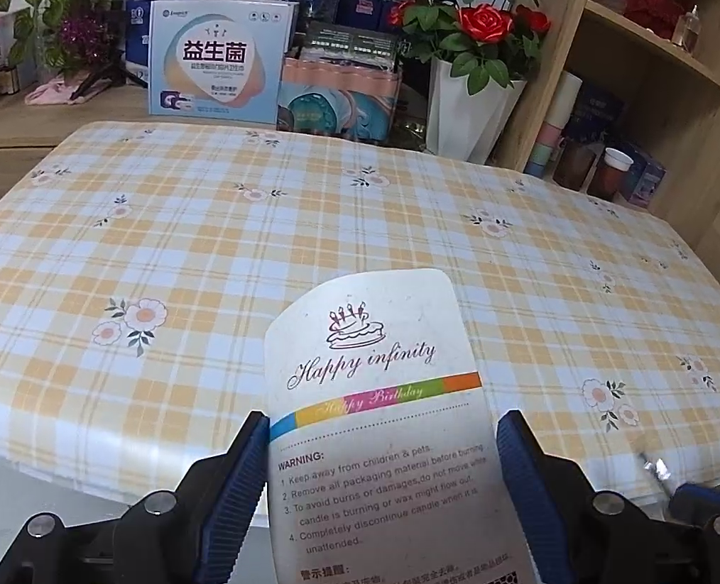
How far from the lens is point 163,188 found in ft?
1.645

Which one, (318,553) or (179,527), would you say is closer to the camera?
(179,527)

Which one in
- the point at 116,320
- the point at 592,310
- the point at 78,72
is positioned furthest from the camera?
the point at 78,72

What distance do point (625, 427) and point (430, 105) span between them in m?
0.639

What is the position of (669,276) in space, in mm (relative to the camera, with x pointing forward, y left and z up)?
(595, -512, 30)

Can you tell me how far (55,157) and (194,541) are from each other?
68.7 cm

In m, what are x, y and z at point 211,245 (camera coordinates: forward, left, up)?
(0.433, 0.153, 0.048)

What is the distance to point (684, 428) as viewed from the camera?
0.353m

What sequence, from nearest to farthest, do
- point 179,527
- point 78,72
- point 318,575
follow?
point 179,527, point 318,575, point 78,72

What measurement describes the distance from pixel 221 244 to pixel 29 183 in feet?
1.111

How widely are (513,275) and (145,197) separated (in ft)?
1.481

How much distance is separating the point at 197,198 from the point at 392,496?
474 millimetres

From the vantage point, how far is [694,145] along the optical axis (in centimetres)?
71.2

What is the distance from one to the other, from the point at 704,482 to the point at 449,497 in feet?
1.379

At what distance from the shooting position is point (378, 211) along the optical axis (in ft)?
1.772

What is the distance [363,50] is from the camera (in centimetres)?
74.9

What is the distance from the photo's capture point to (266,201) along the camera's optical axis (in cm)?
51.2

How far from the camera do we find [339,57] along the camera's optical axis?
0.741m

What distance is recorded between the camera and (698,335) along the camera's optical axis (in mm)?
484

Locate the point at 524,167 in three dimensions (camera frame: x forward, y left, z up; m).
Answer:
(0.737, -0.298, 0.229)

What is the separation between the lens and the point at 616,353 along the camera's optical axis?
0.423 metres

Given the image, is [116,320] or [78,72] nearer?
[116,320]

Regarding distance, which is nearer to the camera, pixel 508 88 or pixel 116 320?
pixel 116 320
